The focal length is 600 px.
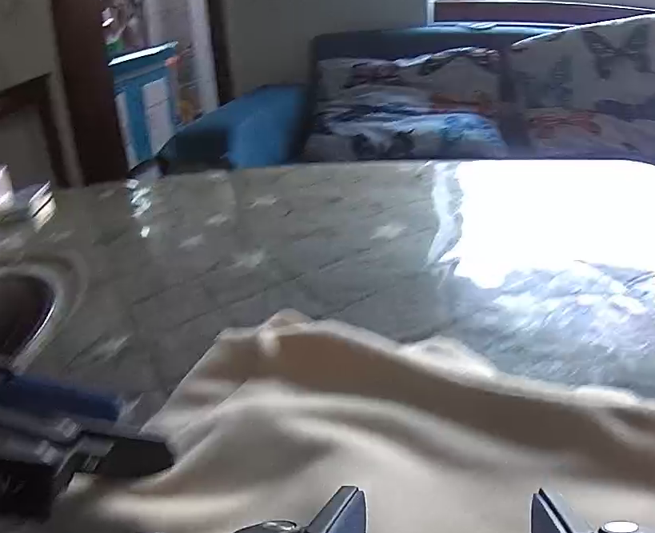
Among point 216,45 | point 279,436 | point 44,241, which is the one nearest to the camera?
point 279,436

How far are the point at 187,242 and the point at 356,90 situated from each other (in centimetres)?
154.0

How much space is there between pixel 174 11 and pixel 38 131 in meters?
2.064

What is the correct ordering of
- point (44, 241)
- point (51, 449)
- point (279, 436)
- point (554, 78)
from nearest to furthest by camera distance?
point (51, 449)
point (279, 436)
point (44, 241)
point (554, 78)

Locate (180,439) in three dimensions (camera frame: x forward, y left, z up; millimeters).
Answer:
(222, 60, -65)

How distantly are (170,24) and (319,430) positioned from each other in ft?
15.147

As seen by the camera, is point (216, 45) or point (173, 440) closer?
point (173, 440)

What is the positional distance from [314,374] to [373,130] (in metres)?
1.561

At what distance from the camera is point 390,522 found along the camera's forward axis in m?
0.174

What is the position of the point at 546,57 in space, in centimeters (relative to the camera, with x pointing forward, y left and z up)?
(173.7, -66.5, 69.4)

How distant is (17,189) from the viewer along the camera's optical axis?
8.645ft

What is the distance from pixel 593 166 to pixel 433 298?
0.977 ft

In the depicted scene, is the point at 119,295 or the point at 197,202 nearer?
the point at 119,295

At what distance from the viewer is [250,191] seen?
0.566 metres

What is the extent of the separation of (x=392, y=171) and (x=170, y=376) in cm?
33.0

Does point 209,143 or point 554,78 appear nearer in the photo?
point 209,143

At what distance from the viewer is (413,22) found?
6.664 feet

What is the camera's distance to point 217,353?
27.0 cm

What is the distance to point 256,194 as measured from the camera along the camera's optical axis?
1.832ft

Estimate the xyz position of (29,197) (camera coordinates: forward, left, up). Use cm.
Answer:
(66.7, 37.2, 9.6)

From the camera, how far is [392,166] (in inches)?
22.68

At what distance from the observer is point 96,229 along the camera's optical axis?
552 mm

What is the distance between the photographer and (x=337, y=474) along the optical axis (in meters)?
0.193
